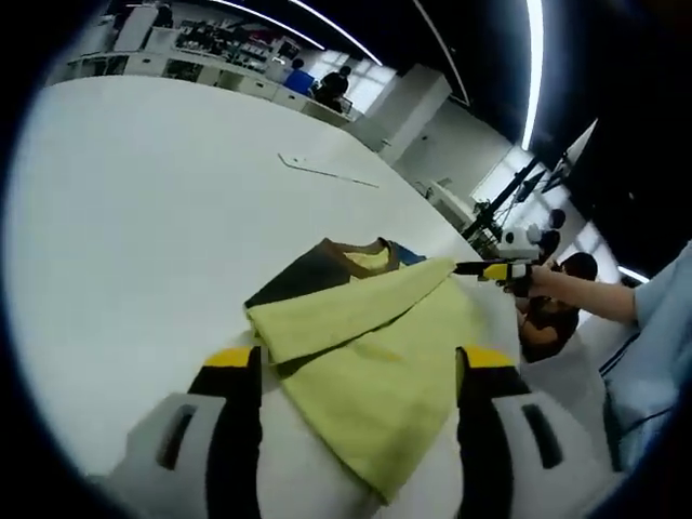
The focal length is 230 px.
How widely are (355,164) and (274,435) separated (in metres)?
0.648

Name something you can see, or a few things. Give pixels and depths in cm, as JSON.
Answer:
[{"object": "half-folded garment", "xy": [380, 422], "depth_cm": 13.4}]

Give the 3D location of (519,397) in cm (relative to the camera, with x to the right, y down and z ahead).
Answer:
(6.7, 5.8, 6.1)

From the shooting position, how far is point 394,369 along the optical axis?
0.602ft

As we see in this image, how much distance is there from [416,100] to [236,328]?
453.2 cm

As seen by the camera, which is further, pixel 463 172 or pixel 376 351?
pixel 463 172

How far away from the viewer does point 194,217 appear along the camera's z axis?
172 mm

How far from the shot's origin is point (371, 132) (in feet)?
8.848

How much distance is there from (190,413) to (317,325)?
0.115 m

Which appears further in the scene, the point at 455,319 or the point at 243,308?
the point at 455,319

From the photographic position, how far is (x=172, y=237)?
5.64 inches

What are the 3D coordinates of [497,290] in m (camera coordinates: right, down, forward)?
(0.465, 0.117, 0.637)

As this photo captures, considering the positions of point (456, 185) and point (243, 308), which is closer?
point (243, 308)

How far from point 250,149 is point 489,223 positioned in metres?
1.044

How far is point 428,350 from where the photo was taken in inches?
9.00

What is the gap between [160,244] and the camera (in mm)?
131

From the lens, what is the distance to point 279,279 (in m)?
0.175

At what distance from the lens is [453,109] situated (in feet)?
13.219
